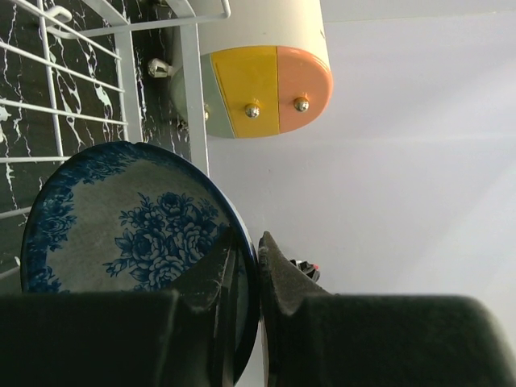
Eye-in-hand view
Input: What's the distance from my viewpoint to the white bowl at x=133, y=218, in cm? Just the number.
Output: 15
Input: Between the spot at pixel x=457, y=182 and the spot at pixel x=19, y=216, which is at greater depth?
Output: spot at pixel x=457, y=182
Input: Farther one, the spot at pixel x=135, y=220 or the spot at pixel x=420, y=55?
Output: spot at pixel x=420, y=55
